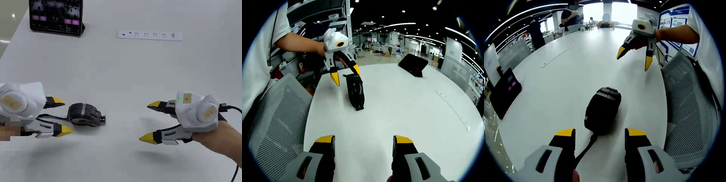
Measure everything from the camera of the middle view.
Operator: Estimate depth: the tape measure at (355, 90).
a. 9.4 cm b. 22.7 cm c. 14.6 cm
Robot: b.
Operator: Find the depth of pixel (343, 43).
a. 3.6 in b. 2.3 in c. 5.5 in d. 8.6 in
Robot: d.
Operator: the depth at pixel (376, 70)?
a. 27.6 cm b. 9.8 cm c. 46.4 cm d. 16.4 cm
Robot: c.
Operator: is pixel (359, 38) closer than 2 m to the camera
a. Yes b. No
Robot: b.
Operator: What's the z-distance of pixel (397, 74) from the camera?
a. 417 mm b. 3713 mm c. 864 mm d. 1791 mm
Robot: a.
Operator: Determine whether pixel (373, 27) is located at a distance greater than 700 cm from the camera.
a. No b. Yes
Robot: a.
